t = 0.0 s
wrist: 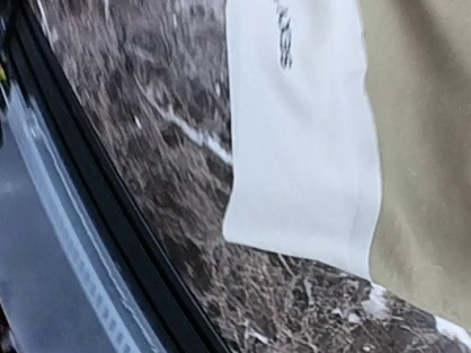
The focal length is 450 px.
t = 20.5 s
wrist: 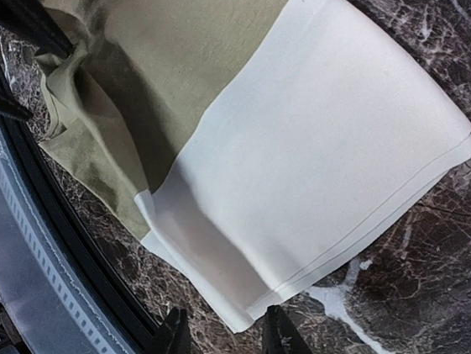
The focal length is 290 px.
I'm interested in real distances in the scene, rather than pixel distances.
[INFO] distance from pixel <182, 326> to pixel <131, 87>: 0.113 meters
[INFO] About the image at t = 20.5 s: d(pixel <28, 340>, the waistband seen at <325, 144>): 0.643 meters
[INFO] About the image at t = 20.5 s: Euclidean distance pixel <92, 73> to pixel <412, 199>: 0.172 meters
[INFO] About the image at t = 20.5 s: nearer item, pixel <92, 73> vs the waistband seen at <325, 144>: the waistband seen at <325, 144>
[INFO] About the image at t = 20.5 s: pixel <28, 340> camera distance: 0.409 meters
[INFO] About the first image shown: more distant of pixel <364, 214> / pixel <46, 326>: pixel <46, 326>
